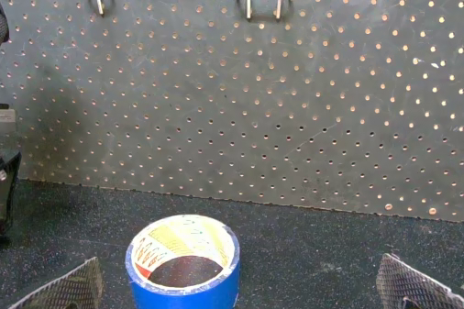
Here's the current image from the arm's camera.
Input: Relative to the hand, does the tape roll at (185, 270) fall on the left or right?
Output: left
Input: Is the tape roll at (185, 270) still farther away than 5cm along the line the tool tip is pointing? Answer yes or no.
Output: yes
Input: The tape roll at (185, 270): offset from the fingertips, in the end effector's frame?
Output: left by 5.4cm, down by 14.3cm and forward by 12.7cm
